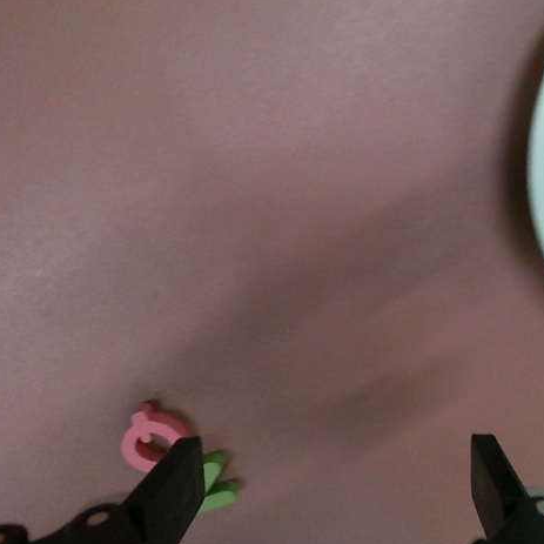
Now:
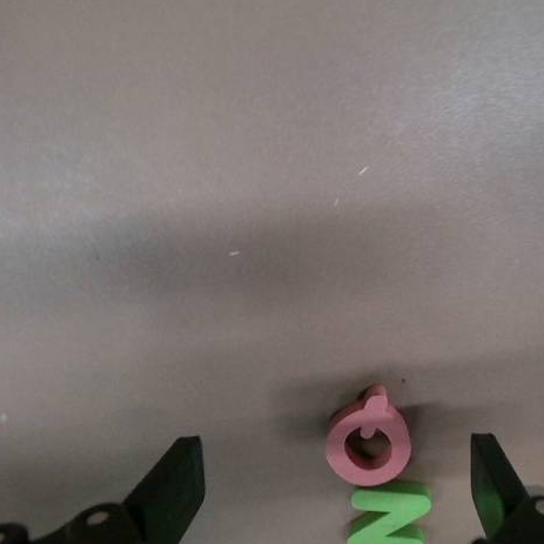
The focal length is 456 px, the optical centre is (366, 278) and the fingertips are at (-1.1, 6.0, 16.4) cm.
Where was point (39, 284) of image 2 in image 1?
out of view
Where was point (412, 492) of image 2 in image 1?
[208, 461]
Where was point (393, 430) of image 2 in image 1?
[168, 433]
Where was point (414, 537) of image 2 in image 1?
[223, 490]
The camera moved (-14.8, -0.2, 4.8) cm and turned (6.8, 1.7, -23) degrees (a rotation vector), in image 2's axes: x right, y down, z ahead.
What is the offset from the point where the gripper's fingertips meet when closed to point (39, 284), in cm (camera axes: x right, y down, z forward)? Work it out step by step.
In image 1: out of view, so can't triangulate
Depth by eye ≈ 17.0 cm
Right of the camera ≈ -12.4 cm
Down from the camera ≈ 0.3 cm
Offset = (right, down, depth) − fingertips = (-12.4, 0.3, 17.0) − (-1.1, 6.0, 16.4) = (-11.3, -5.7, 0.6) cm
Between the fingers? no
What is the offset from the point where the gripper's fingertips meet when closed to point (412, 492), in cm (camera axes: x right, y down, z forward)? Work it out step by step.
In image 1: (208, 461)
Lens distortion: small
Corrected for the turn = (208, 461) rotated by (-6.8, -1.7, 23) degrees = (111, 443)
Disparity in x = 111 − 412 = -301 px
Pixels from centre = 111 − 366 = -255 px
Depth = (focal length × move right − pixels from centre × move ahead) ÷ disparity = (456 × (-14.8) − (-255) × 4.8) ÷ (-301) = (-6748.8 − (-1224)) ÷ (-301) = -5524.8 ÷ (-301) = 18.4 cm
Right of the camera = (x − centre x) × depth ÷ focal length = (412 − 366) × 18.4 ÷ 456 = 1.9 cm
Down from the camera = (y − centre y) × depth ÷ focal length = (492 − 278) × 18.4 ÷ 456 = 8.6 cm
Offset = (right, down, depth) − fingertips = (1.9, 8.6, 18.4) − (-1.1, 6.0, 16.4) = (3.0, 2.6, 2.0) cm
Between the fingers? no
